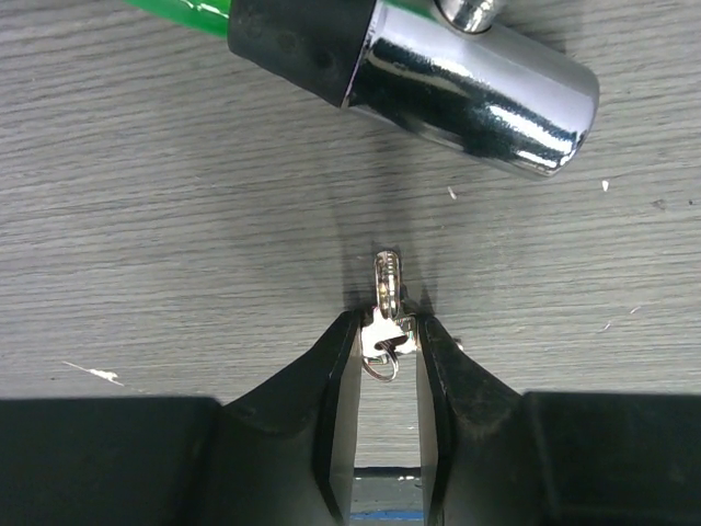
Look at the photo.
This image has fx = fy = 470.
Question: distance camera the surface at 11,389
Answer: It's roughly 8.8 in from the lens.

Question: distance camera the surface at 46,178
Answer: It's roughly 4.9 in from the lens.

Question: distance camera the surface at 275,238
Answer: It's roughly 5.1 in from the lens.

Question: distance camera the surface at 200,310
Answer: It's roughly 6.3 in from the lens.

